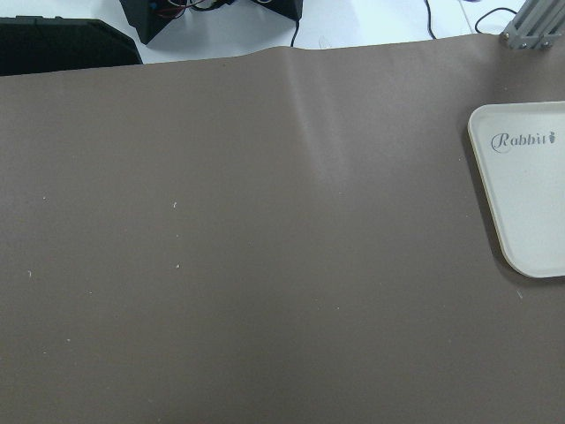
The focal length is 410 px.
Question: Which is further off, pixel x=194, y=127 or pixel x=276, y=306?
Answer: Pixel x=194, y=127.

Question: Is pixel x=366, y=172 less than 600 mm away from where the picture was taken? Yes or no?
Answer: Yes.

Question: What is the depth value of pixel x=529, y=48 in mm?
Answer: About 562 mm.

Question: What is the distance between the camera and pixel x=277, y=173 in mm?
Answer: About 486 mm.

